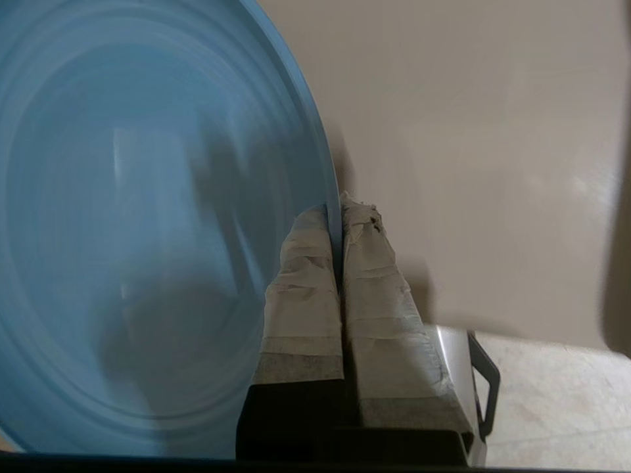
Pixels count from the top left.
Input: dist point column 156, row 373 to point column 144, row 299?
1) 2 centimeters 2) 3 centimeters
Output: 2)
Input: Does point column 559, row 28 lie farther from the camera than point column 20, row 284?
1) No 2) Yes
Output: 1)
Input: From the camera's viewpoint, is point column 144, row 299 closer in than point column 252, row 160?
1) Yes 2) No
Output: 2)
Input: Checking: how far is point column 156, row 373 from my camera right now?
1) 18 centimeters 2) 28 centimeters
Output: 1)
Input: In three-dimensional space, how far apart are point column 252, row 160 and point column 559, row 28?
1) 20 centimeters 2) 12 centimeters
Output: 2)
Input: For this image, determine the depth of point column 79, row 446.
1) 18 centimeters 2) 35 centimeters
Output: 1)
